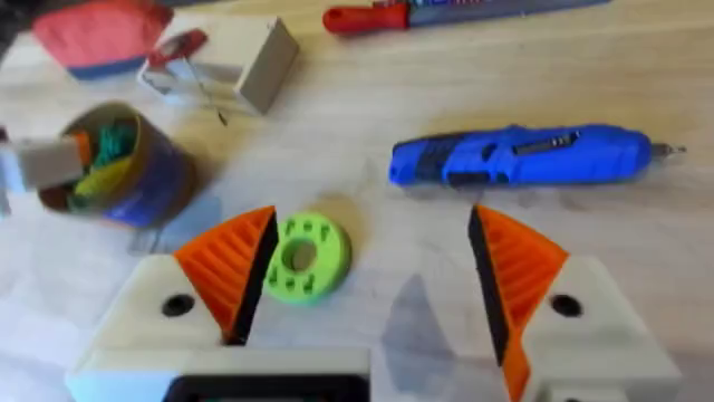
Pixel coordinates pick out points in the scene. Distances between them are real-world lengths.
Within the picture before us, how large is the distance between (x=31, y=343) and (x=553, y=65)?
0.656 metres

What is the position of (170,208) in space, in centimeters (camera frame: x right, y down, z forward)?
(-21.9, 1.6, 46.6)

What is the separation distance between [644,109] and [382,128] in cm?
23.7

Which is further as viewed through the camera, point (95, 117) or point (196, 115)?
point (196, 115)

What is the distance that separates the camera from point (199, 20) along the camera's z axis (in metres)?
0.538

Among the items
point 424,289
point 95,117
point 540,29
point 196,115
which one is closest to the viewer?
point 424,289

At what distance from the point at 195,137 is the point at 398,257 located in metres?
0.321

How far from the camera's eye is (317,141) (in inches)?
18.06

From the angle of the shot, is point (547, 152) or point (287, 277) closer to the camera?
point (547, 152)

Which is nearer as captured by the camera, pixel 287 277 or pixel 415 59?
pixel 287 277

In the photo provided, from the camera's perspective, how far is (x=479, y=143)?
1.134 feet

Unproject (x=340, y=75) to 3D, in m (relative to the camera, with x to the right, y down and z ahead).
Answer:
(-0.025, -0.142, 0.487)

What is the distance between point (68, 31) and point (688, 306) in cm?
80.7

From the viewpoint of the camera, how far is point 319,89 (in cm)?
48.9

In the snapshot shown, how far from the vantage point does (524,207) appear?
35.3 cm

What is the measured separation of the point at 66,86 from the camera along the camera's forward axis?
69.4cm

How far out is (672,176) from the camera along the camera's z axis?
323 millimetres

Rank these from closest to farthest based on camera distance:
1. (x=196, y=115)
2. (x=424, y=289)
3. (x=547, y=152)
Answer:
(x=547, y=152) < (x=424, y=289) < (x=196, y=115)

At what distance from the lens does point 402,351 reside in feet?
1.116

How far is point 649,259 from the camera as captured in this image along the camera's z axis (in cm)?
30.7

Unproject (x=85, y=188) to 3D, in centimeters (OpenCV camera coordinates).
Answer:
(-26.8, -0.6, 39.6)

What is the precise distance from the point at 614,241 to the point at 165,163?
0.432m

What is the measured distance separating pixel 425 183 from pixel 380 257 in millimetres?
82
